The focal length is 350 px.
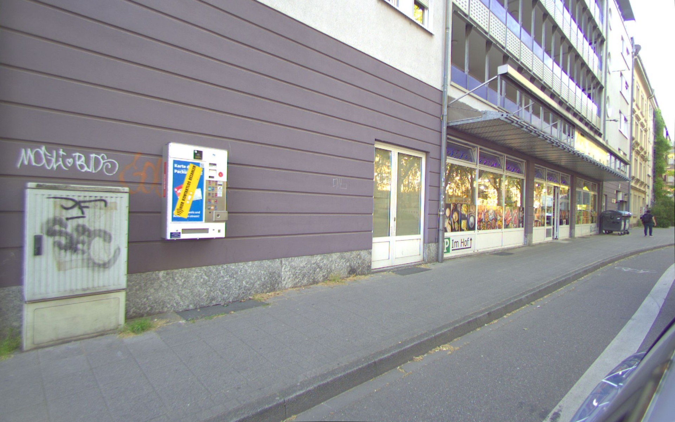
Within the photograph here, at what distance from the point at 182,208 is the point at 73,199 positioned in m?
0.98

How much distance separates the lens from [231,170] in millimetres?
4561

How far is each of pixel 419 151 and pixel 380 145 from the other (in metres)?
1.35

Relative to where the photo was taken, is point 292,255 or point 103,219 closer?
point 103,219

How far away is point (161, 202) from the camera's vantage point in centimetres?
399

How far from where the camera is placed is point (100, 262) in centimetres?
330

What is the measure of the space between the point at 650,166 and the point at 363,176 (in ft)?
157

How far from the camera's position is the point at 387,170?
7050mm

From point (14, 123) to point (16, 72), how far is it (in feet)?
1.42

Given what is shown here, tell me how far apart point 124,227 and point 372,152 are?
431cm

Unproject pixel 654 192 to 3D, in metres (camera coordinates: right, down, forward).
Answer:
(38.92, -1.68, 42.29)

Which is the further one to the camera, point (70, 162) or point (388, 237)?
point (388, 237)

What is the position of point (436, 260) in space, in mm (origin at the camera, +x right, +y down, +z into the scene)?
(2378, 1185, 8034)

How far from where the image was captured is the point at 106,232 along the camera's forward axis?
3.33 metres

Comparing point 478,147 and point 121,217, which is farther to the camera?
point 478,147

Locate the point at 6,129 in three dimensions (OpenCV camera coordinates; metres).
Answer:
(-2.89, -0.66, 3.08)

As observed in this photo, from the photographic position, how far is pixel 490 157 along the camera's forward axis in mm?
12451

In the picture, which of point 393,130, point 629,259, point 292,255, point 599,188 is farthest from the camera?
point 599,188

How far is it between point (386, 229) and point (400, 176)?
115cm

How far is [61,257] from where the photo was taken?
3.12 metres

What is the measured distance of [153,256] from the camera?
12.9 feet

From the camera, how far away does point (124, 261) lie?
3.44 meters

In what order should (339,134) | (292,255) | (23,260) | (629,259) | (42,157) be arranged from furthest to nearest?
1. (629,259)
2. (339,134)
3. (292,255)
4. (42,157)
5. (23,260)
